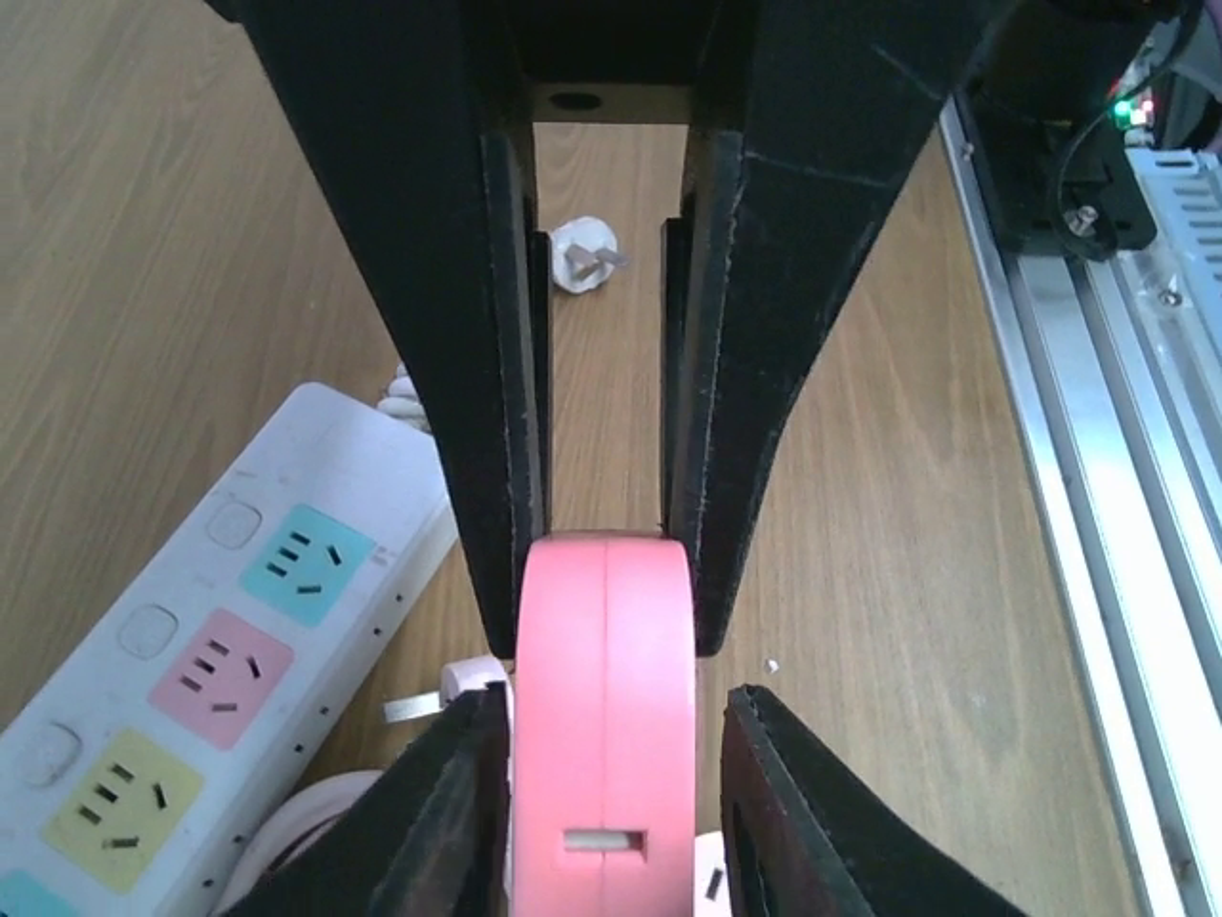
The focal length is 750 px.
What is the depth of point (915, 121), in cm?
6.4
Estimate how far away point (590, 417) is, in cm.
30.8
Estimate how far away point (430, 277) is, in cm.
7.0
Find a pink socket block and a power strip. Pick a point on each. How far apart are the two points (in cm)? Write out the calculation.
Pink socket block: pixel (226, 673), depth ≈ 23.0 cm
Power strip: pixel (193, 705), depth ≈ 22.6 cm
Gap in the image plane ≈ 1.2 cm
Depth gap = 23.0 - 22.6 = 0.4 cm
Distance = √(gap in the image plane² + depth gap²) = √(1.2² + 0.4²) = 1.3 cm
